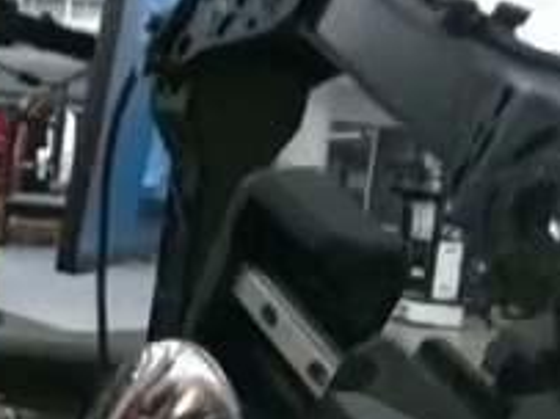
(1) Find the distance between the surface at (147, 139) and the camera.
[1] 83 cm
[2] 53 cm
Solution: 1
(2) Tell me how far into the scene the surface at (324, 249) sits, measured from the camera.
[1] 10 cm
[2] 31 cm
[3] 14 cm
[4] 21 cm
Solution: 4
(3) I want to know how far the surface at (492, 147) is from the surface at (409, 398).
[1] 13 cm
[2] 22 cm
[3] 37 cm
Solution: 1
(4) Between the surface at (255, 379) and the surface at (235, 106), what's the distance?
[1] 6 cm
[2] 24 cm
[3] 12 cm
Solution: 2
